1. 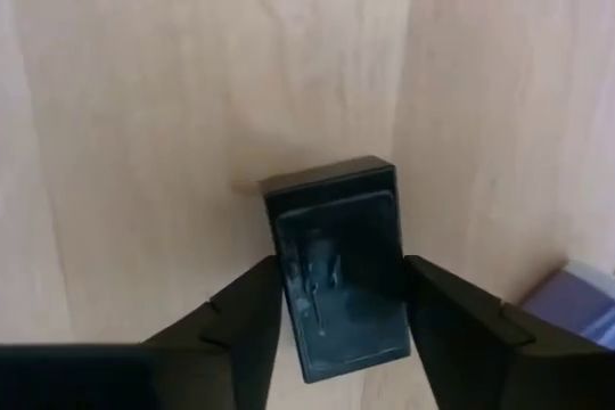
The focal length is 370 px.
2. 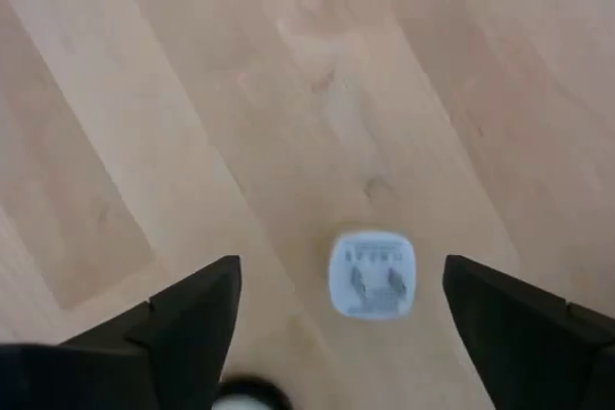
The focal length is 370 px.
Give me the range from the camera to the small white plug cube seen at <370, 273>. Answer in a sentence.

The depth is 14.4 centimetres.

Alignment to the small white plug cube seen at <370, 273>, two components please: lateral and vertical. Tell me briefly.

Roughly 1.5 centimetres right and 1.9 centimetres down.

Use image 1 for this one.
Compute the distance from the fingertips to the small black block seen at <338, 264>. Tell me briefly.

1.1 centimetres in a straight line.

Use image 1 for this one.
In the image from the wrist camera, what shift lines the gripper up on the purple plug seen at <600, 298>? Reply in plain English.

7.9 centimetres right and 0.9 centimetres down to line up with the purple plug seen at <600, 298>.

